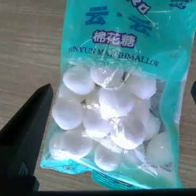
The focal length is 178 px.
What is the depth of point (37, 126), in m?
0.093
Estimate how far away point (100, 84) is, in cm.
13.6
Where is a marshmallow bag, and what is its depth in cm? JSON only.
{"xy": [116, 109], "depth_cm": 13.7}
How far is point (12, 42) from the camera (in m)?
0.208
